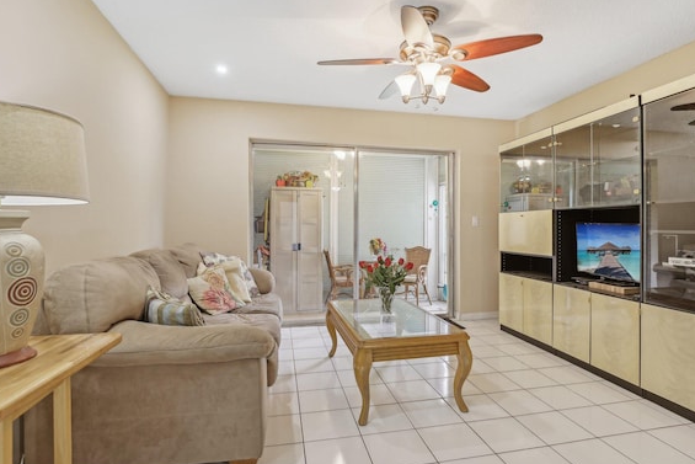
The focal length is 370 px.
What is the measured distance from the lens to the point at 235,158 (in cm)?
408

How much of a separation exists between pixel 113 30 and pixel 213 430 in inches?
105

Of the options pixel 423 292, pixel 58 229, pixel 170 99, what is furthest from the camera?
pixel 423 292

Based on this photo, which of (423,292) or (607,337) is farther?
(423,292)

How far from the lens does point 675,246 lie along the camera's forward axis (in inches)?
94.0

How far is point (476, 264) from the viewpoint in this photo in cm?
461

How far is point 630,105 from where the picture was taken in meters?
2.58

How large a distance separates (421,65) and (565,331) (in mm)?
2547

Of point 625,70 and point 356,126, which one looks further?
point 356,126

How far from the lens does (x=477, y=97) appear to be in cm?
385

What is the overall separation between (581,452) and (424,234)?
309 centimetres

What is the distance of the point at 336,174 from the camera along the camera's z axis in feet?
14.8

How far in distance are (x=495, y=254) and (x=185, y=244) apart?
3628 mm

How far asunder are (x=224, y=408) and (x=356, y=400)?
1.02 meters

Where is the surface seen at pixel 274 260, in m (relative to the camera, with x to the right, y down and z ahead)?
(-0.86, 0.33, 4.43)

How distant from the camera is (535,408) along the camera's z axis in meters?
2.37

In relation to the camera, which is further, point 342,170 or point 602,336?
point 342,170

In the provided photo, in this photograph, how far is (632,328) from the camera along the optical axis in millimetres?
2564

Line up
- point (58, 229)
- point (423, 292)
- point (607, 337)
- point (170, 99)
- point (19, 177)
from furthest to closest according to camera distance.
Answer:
point (423, 292), point (170, 99), point (607, 337), point (58, 229), point (19, 177)

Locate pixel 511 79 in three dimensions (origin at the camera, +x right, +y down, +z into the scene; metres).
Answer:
(1.51, -1.40, 3.36)

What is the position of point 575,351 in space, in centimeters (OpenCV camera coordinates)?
(191, 100, 307)

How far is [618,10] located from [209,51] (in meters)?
2.85

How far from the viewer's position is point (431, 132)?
177 inches
